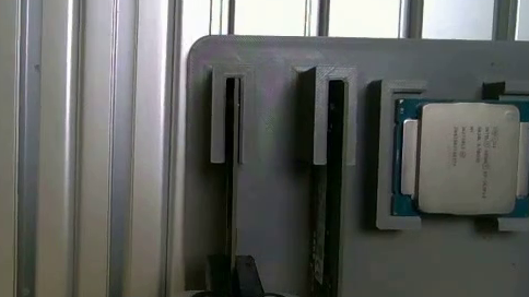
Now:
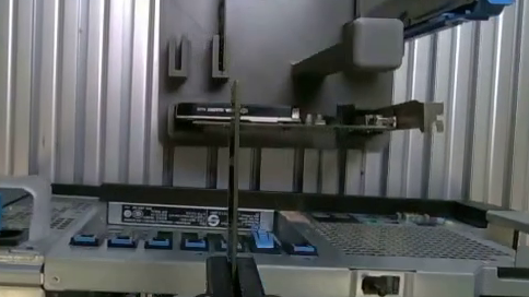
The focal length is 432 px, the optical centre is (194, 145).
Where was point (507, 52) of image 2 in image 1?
out of view
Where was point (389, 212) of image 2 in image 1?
out of view
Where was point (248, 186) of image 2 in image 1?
out of view
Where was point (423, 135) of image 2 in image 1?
out of view
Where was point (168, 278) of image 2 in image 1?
out of view
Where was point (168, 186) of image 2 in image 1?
out of view
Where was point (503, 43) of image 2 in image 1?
out of view
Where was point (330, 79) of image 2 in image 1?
out of view
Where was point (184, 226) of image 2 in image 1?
out of view
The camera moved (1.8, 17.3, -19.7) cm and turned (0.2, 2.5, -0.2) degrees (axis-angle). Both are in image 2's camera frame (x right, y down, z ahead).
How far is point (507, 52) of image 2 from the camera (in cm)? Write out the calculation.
Match in image 1: out of view, so can't triangulate
Depth: about 39.9 cm
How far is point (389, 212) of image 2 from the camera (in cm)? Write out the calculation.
Match in image 1: out of view, so can't triangulate
Depth: about 37.7 cm
